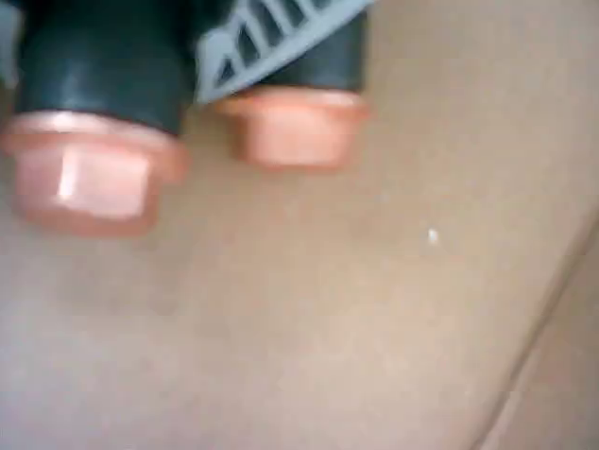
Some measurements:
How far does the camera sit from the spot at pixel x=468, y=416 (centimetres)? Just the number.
12.9
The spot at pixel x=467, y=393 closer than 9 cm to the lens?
No.
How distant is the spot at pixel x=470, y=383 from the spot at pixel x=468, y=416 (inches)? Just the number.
0.4
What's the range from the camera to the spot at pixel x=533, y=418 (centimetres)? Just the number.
13.0
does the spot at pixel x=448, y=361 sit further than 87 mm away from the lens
Yes.
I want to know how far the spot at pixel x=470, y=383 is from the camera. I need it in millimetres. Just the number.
131
